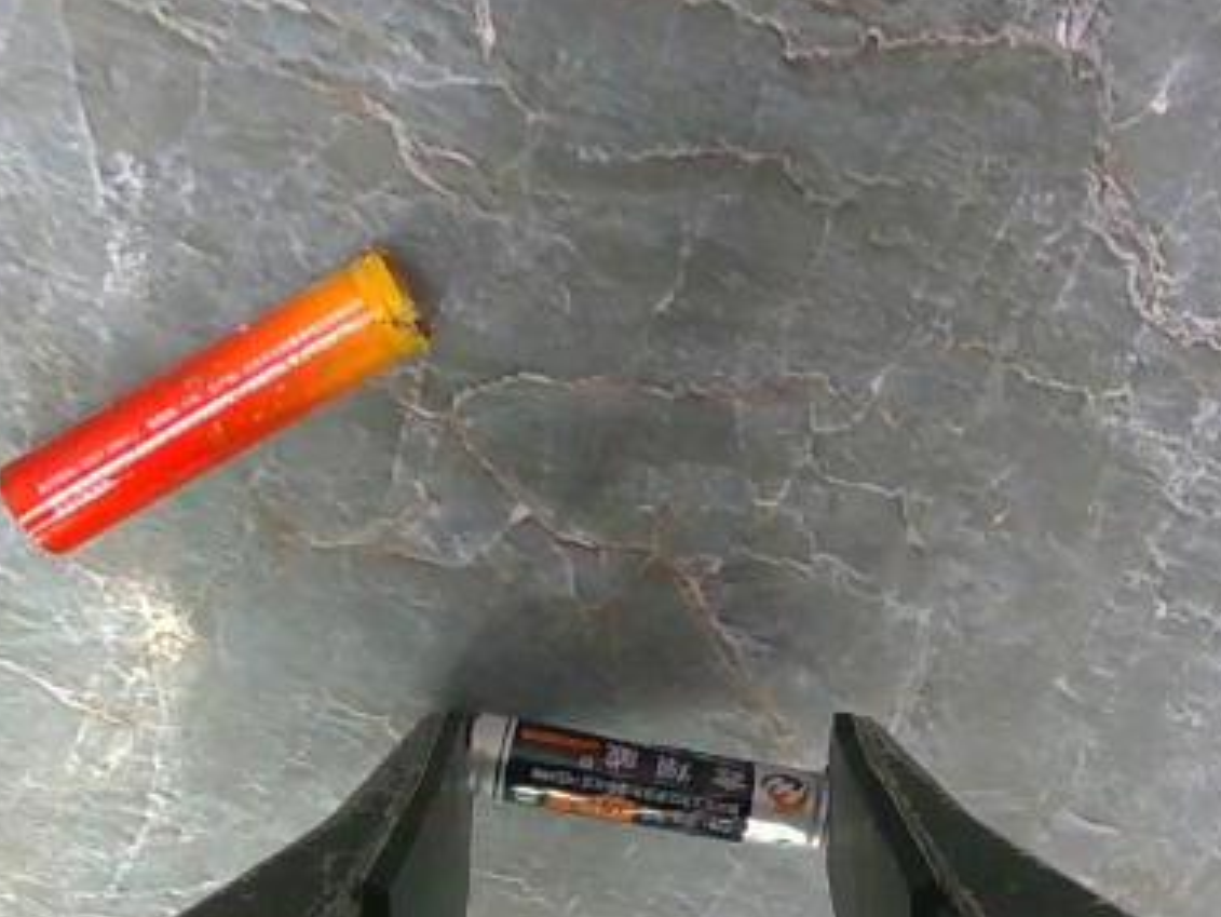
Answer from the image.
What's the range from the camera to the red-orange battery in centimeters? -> 11.9 centimeters
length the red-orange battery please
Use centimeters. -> 4.2 centimeters
